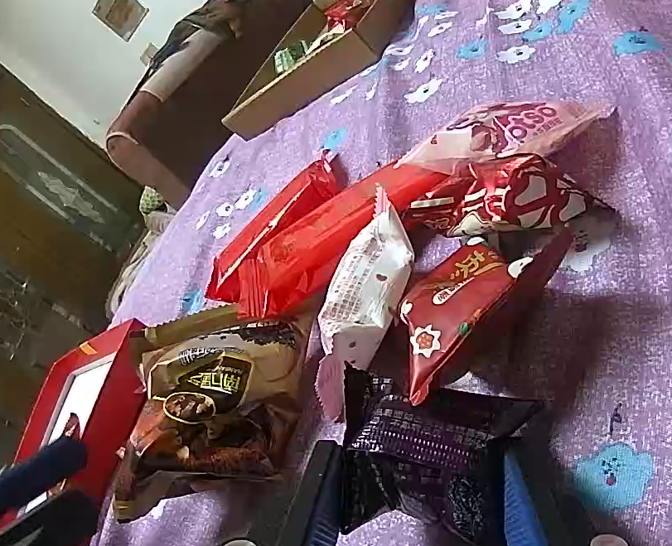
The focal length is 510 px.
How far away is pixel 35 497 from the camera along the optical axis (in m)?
0.189

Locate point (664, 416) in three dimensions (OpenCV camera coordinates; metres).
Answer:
(0.072, 0.031, 0.092)

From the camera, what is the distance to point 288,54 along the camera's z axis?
1.805ft

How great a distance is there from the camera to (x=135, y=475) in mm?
165

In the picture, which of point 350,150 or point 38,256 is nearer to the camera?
point 350,150

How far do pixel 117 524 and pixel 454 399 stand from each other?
22.1cm

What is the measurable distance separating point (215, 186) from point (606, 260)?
42.3 centimetres

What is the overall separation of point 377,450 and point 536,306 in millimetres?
66

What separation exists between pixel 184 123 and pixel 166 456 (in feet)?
4.633

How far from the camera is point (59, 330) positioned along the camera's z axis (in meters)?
2.861

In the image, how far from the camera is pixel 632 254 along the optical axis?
0.126 metres

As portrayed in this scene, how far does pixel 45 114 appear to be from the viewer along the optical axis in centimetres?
296.4

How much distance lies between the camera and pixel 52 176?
2969mm

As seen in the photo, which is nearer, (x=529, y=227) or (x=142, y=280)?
(x=529, y=227)

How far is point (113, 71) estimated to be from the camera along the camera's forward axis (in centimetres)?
264.6

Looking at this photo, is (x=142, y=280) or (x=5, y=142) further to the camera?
(x=5, y=142)

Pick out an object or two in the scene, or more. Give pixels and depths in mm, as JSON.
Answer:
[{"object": "white packet", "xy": [365, 282], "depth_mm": 153}, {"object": "dark purple packet", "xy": [426, 456], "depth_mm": 104}]

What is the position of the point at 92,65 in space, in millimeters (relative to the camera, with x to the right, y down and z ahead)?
(-1495, -1256, 2646)
